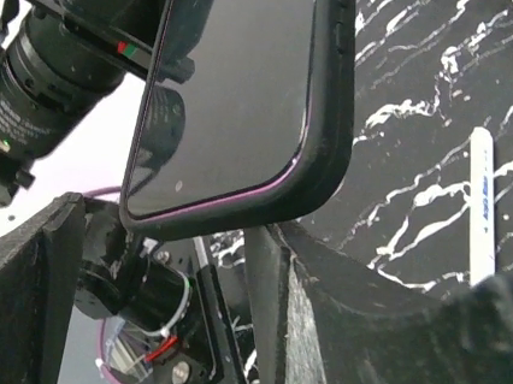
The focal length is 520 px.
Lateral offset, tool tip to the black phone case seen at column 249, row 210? Roughly 2 centimeters right for the black phone case seen at column 249, row 210.
